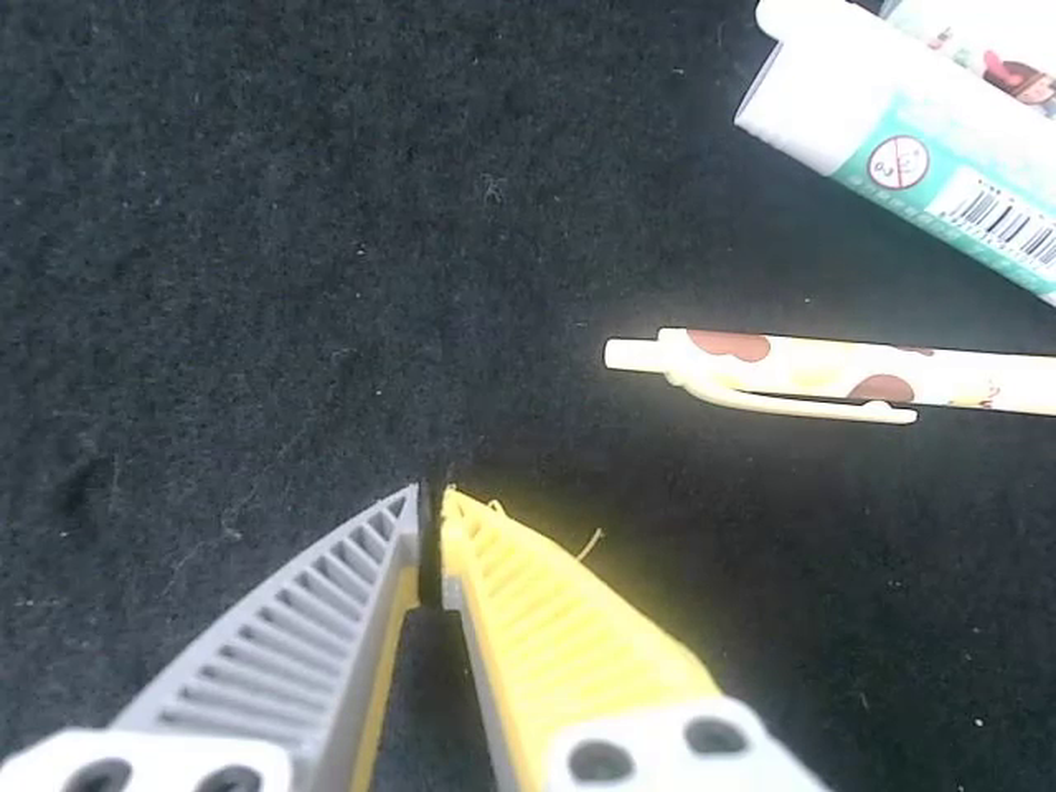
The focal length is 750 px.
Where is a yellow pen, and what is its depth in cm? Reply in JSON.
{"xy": [825, 373], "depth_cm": 13.9}
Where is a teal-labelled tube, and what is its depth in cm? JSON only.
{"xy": [924, 139], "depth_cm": 13.6}
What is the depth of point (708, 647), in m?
0.140
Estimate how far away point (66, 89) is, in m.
0.151
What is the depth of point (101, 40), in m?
0.153
